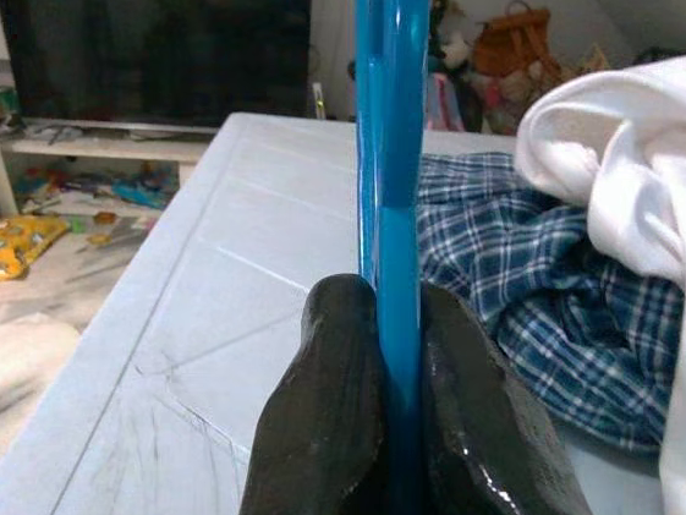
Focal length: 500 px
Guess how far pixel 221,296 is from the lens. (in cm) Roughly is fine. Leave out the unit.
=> 32
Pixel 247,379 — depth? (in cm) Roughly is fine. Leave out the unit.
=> 25
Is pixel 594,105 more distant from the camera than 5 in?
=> Yep
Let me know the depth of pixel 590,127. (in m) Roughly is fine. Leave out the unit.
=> 0.23
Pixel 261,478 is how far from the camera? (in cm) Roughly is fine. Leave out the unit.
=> 6
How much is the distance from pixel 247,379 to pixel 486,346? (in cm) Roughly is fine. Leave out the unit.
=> 20
